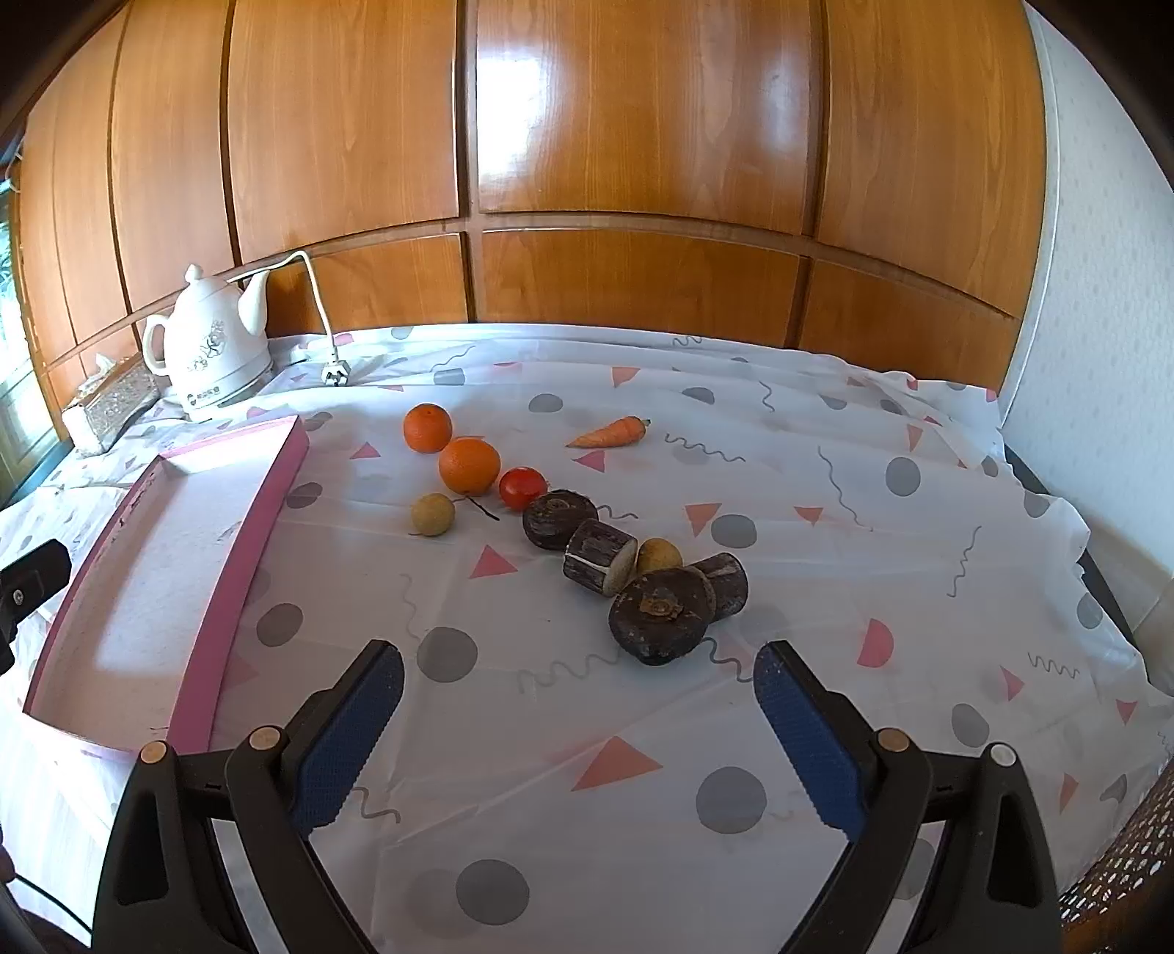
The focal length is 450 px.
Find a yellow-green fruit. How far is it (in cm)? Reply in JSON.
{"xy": [434, 511], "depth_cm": 26.2}
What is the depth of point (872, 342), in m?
0.448
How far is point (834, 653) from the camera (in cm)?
20.2
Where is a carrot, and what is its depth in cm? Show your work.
Location: (621, 432)
Edge pixels: (577, 447), (648, 423)
Size in the image = √((648 - 577)² + (447 - 423)²) = 75 px
Real size ≈ 5.9 cm
Distance from the camera = focal length × real size / size in the image = 450 × 5.9 / 75 = 35.4 cm
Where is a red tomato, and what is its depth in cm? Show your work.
Location: (519, 485)
Edge pixels: (503, 499), (538, 472)
Size in the image = √((538 - 503)² + (499 - 472)²) = 44 px
Real size ≈ 2.8 cm
Distance from the camera = focal length × real size / size in the image = 450 × 2.8 / 44 = 28.6 cm
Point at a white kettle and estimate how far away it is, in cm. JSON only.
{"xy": [213, 332], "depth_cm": 37.6}
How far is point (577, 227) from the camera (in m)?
0.423
